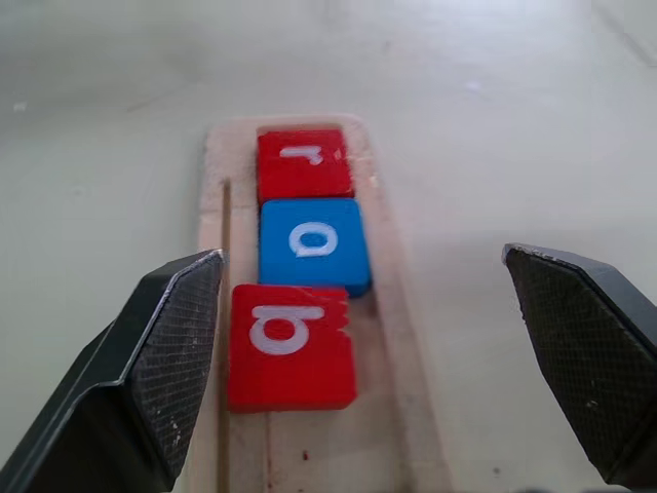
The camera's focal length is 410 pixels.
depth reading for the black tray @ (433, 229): No black tray in view
